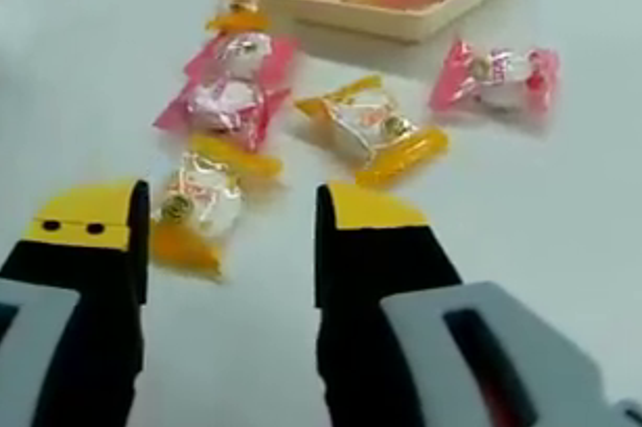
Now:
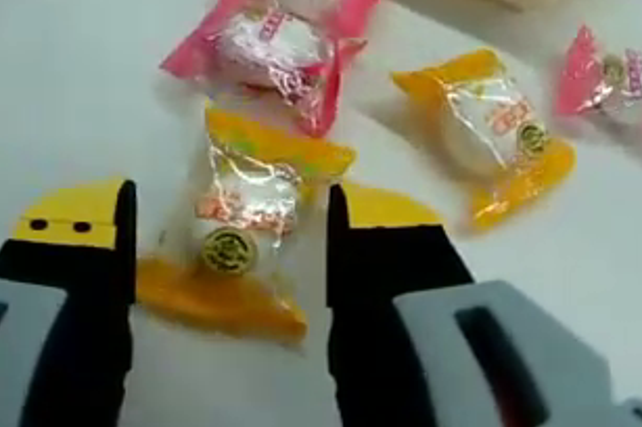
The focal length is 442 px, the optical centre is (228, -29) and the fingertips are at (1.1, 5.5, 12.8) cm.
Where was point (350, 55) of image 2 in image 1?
[279, 98]
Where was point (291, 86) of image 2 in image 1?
[234, 124]
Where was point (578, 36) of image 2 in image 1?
[453, 49]
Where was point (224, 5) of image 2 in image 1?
[193, 79]
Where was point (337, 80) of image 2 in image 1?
[267, 116]
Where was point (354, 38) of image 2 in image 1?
[279, 86]
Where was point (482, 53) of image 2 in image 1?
[368, 78]
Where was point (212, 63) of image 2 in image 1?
[186, 118]
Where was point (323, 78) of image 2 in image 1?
[255, 116]
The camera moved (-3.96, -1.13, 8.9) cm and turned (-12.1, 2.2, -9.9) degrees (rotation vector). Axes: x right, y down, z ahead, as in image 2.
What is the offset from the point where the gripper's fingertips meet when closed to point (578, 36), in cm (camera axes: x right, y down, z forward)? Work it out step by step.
Same point in image 1: (453, 49)
Lens distortion: too large to triangulate
Depth by eye ≈ 14.6 cm
Right of the camera ≈ 15.2 cm
Down from the camera ≈ 2.8 cm
Offset = (right, down, depth) - fingertips = (15.2, 2.8, 14.6) - (1.1, 5.5, 12.8) = (14.1, -2.7, 1.8) cm
Between the fingers? no
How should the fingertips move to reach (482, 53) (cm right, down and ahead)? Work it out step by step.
Same point in image 1: (368, 78)
Lens distortion: too large to triangulate
Depth by eye ≈ 15.4 cm
Right of the camera ≈ 10.2 cm
Down from the camera ≈ 3.3 cm
Offset = (right, down, depth) - fingertips = (10.2, 3.3, 15.4) - (1.1, 5.5, 12.8) = (9.1, -2.2, 2.6) cm
Between the fingers? no
